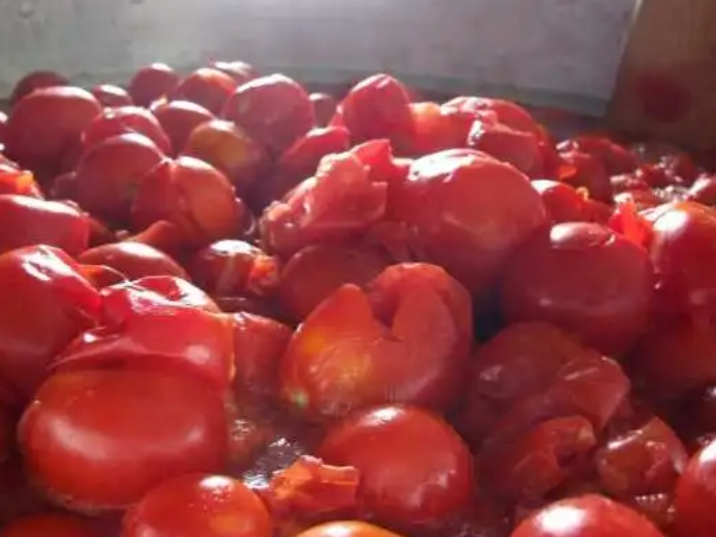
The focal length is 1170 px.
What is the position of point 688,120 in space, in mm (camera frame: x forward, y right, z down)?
(1179, 326, -147)

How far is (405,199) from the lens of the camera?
0.67m

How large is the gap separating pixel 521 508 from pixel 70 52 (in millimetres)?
926

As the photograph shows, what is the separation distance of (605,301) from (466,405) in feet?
0.31

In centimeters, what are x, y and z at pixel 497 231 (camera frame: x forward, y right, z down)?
(65, 8, -2)

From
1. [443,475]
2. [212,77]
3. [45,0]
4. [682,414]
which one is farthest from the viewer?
[45,0]

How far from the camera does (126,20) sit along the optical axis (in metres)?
1.33

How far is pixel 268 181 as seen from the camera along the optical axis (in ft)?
2.90

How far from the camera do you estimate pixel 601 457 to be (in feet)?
1.80

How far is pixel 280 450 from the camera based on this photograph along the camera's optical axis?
582mm

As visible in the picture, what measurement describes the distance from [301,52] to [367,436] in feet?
3.00

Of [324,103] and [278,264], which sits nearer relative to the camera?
[278,264]

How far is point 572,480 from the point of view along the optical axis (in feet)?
1.79

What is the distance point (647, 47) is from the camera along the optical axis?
1192 mm

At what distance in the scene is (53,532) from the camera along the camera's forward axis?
50 cm

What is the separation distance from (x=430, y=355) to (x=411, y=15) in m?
0.84

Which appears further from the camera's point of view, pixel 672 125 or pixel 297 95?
pixel 672 125

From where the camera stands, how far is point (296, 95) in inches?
36.6

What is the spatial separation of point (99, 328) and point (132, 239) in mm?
193

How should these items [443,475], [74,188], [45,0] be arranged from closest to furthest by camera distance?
1. [443,475]
2. [74,188]
3. [45,0]

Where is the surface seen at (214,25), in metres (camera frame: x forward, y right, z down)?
(1.36, -0.17, -0.28)

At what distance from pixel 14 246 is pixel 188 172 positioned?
152mm
